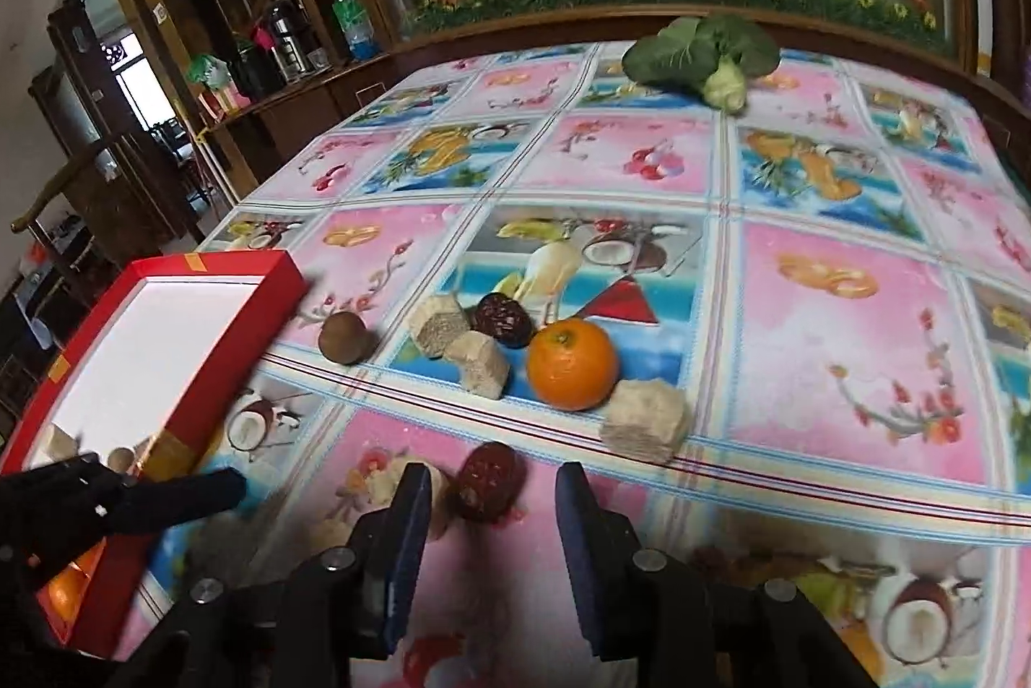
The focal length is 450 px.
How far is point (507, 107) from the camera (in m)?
0.383
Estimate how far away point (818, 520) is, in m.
0.106
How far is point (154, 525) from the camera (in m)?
0.120
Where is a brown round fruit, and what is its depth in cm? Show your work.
Position in the image: (344, 340)
Opposite edges: (337, 362), (353, 313)
Span in pixels = √((353 - 337)² + (362 - 313)²) = 52 px
True span ≈ 2.4 cm
Depth = focal length × true span / span in pixels = 450 × 2.4 / 52 = 20.8 cm
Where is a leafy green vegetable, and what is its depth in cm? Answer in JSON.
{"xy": [710, 56], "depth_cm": 26.1}
